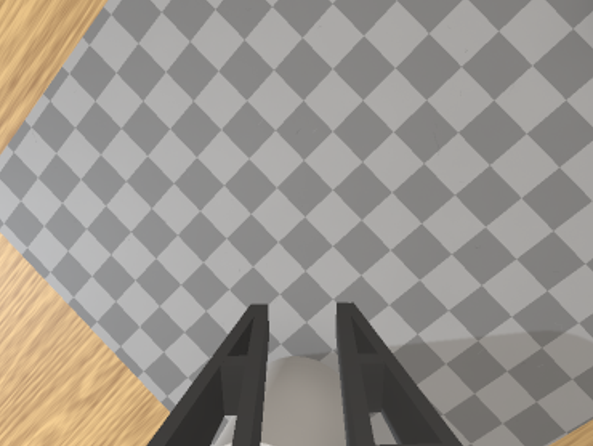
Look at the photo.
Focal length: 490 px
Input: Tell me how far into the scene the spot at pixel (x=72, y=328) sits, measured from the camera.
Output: The spot at pixel (x=72, y=328) sits about 37.3 cm away.
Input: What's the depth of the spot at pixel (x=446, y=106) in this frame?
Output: Approximately 25.8 cm.
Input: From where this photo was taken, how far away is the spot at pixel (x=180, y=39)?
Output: 28.9 cm.
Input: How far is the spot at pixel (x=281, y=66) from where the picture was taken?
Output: Roughly 27.7 cm.
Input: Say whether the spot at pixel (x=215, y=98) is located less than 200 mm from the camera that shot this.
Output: No.
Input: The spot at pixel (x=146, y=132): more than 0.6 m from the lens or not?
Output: No.
